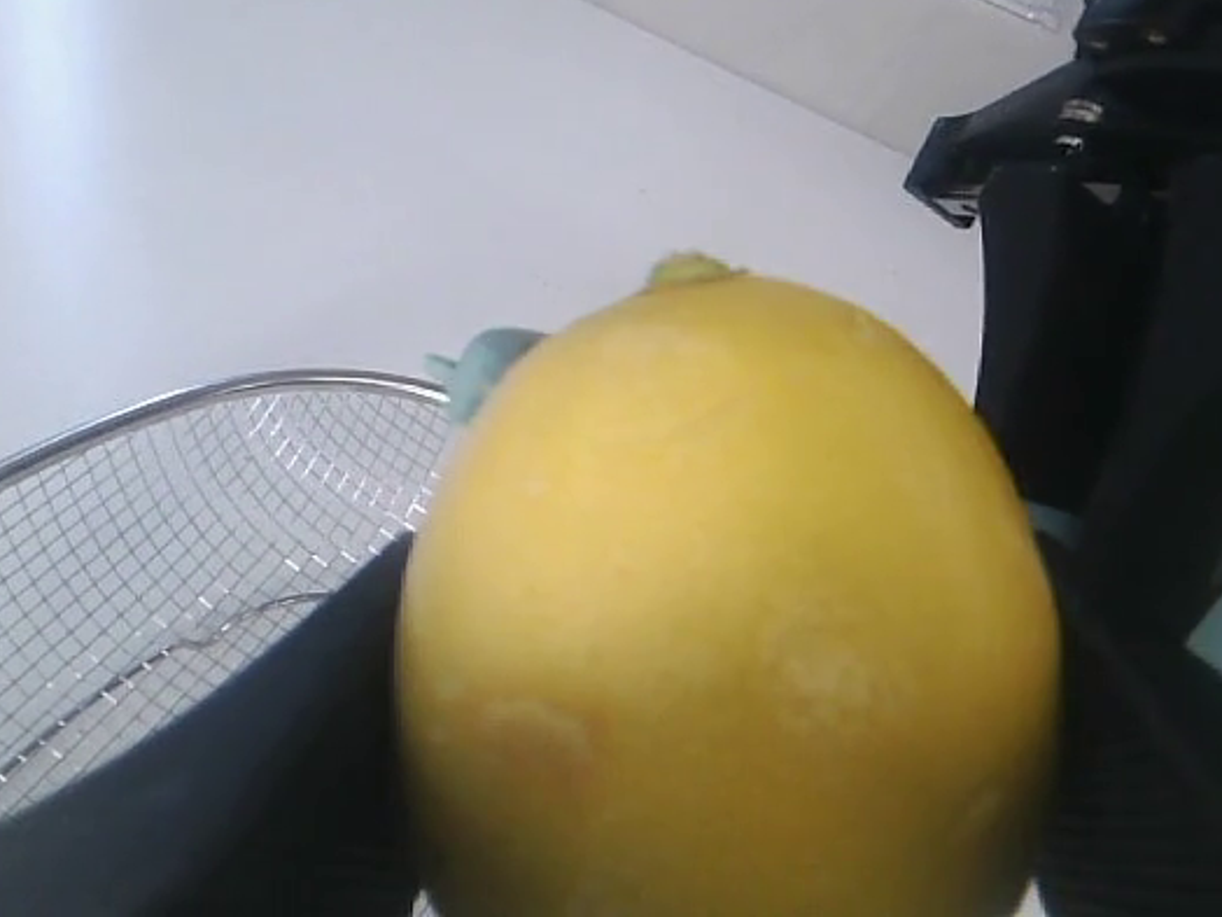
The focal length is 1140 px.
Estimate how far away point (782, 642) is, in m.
0.079
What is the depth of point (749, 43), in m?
0.801
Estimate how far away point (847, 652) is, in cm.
8.0
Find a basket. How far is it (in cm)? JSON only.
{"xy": [143, 549], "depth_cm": 35.4}
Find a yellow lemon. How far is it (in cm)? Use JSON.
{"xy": [728, 666], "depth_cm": 7.9}
